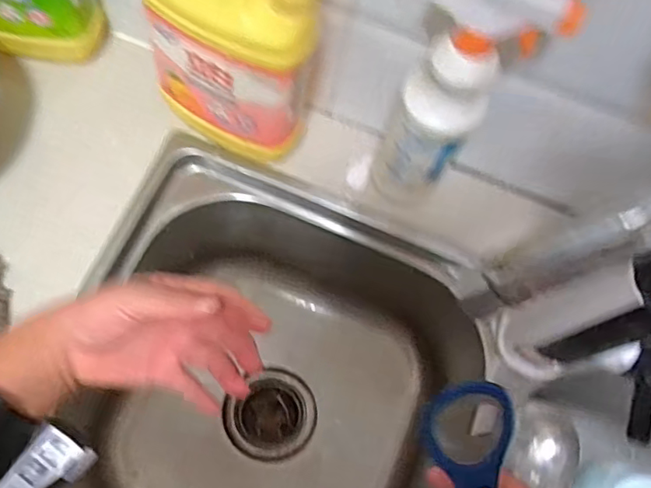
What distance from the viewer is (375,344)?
0.656 metres

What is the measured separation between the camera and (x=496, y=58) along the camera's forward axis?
43.0 cm

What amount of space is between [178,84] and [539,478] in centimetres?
54.0

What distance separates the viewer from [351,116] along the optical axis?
60.3 cm

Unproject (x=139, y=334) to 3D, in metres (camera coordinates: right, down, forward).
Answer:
(-0.123, 0.059, 0.358)

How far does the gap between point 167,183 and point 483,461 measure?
0.404m

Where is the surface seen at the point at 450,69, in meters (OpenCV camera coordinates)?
(0.087, -0.124, 0.432)

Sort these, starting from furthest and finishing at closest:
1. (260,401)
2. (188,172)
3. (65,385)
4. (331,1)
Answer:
(260,401) > (188,172) > (331,1) > (65,385)

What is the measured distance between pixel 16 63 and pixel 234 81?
27.4 centimetres

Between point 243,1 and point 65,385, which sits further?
point 243,1

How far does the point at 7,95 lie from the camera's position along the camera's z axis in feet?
1.880

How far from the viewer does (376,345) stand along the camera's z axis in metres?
0.655

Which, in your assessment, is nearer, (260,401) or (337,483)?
(337,483)

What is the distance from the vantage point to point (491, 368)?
21.67 inches

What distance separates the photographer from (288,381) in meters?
0.661

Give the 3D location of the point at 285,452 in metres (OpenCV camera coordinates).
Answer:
(-0.047, 0.243, 0.639)

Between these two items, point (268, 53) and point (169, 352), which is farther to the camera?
point (268, 53)

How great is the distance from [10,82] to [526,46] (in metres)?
0.491

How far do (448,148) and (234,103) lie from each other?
7.27 inches

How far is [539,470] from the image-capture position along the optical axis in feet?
2.003

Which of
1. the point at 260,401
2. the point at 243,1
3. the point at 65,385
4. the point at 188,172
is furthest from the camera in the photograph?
the point at 260,401

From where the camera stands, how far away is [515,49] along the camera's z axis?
1.371ft

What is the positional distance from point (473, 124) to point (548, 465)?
0.375 m
